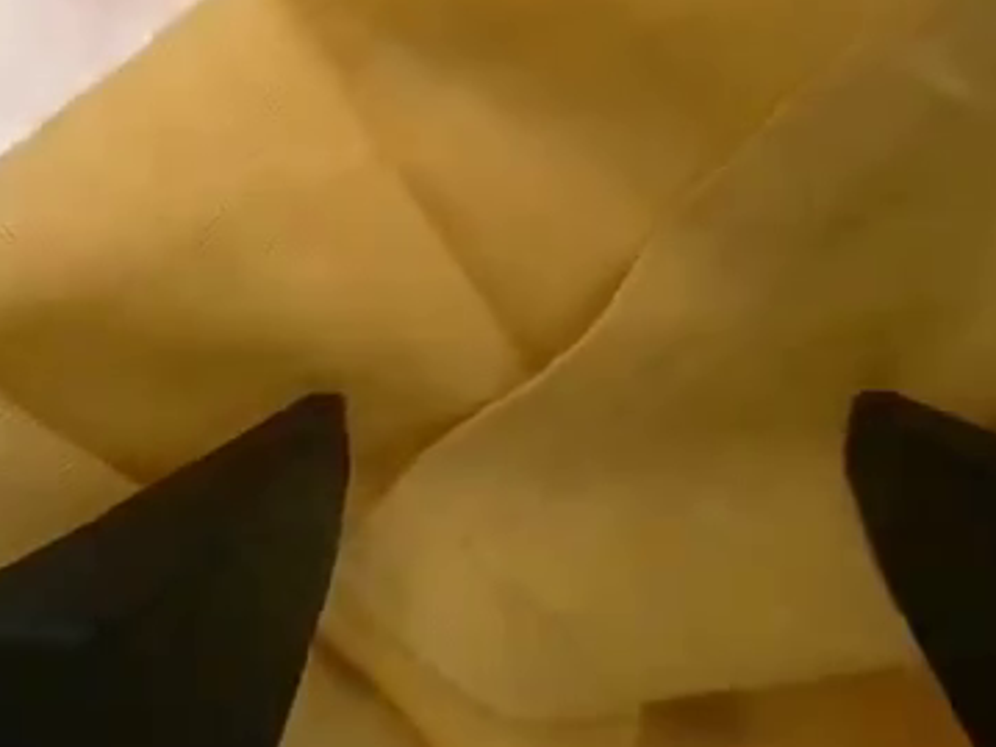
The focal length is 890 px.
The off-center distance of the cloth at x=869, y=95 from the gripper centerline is 2.7 centimetres right.
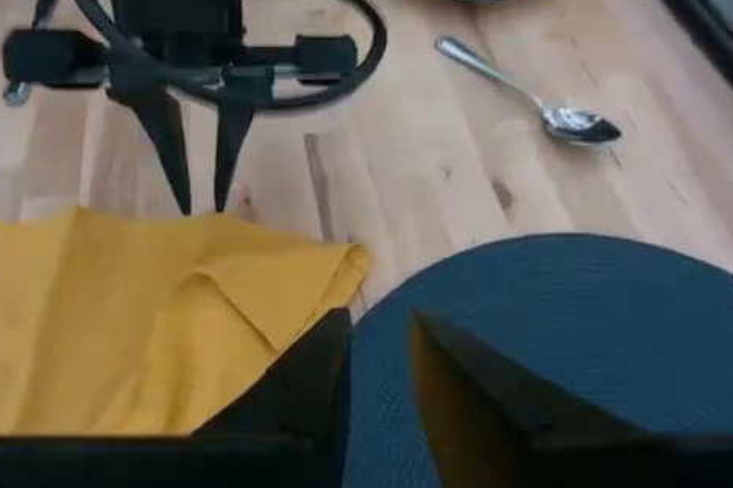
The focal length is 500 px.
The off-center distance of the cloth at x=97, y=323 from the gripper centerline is 16.3 centimetres left.
